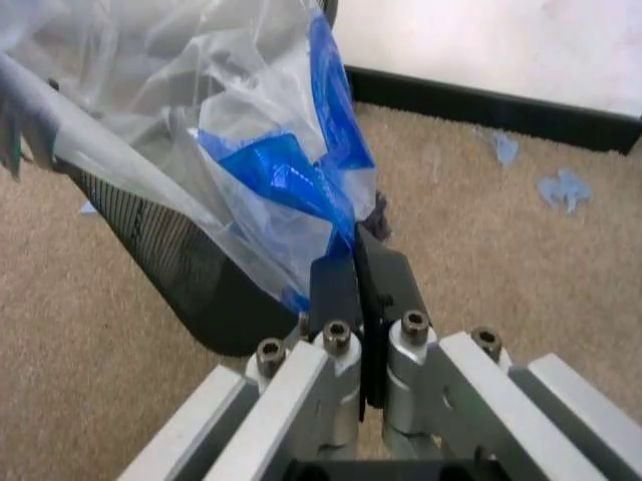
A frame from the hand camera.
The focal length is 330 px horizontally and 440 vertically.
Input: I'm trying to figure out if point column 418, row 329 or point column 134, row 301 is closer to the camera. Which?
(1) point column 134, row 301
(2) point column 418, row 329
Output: (2)
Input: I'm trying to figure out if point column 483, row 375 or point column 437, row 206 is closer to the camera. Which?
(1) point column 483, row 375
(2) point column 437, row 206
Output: (1)
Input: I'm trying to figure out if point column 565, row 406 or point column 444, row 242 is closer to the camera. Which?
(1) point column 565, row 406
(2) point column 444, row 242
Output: (1)
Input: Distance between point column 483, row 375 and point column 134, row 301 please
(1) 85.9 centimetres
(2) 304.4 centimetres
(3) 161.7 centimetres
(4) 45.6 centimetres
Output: (4)
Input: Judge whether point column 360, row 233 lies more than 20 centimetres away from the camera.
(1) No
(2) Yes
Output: (1)
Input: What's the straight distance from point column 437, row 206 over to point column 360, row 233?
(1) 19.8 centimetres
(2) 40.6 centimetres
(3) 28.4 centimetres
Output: (2)
